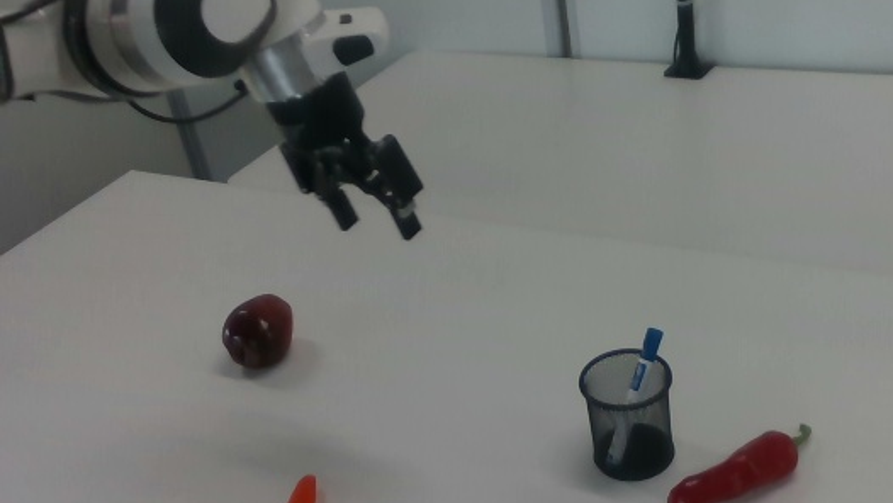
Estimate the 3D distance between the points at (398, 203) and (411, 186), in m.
0.019
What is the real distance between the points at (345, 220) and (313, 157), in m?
0.083
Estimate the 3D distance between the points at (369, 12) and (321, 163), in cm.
14.5
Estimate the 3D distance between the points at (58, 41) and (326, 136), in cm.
22.0
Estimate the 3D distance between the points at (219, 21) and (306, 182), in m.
0.259
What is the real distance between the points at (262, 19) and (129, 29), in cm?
9.6
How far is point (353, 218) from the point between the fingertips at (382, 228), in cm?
4.5
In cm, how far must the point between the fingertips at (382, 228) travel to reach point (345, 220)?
4.5
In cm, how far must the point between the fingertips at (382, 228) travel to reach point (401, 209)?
6.5
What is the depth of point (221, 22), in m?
0.755
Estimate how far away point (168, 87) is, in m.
0.788
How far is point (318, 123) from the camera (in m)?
0.887
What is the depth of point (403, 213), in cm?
93.9
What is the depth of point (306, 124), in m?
0.886
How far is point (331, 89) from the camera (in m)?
0.883
